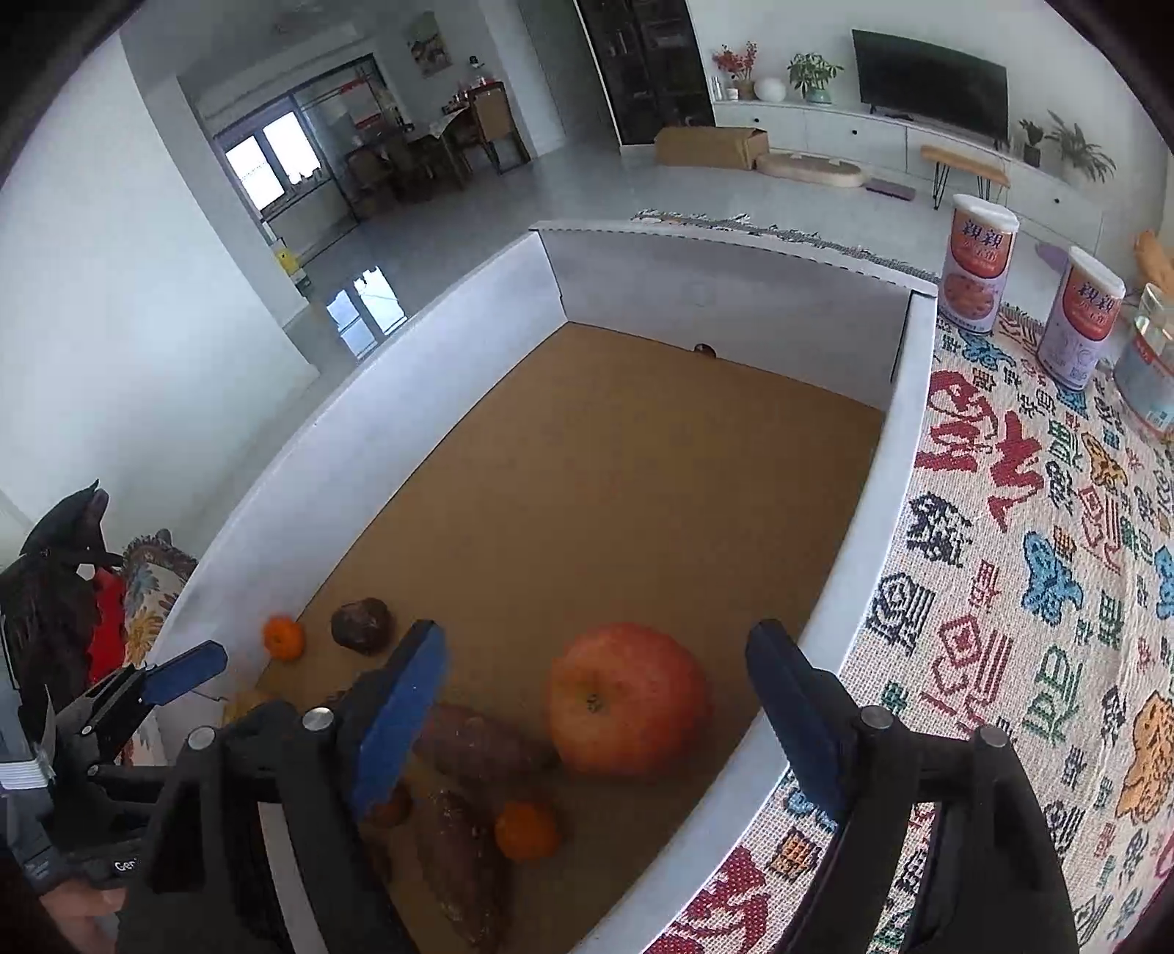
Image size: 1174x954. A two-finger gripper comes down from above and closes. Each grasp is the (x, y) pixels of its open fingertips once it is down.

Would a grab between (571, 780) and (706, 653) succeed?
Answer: Yes

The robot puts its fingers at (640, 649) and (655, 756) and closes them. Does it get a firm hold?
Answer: No

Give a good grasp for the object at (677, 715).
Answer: [[561, 782], [696, 633]]

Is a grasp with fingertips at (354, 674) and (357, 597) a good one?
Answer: Yes

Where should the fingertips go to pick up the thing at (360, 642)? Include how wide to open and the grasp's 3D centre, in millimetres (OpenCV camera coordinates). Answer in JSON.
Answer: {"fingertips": [[349, 668], [387, 588]], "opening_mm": 61, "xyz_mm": [-149, 81, 265]}

